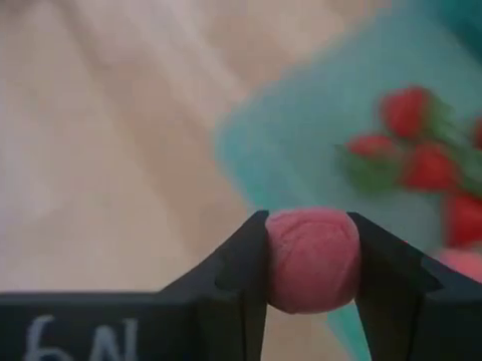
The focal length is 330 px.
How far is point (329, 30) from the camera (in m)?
0.260
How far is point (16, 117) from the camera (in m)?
0.286
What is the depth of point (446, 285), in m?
0.061
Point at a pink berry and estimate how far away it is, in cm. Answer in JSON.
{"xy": [313, 235], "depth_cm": 8.5}
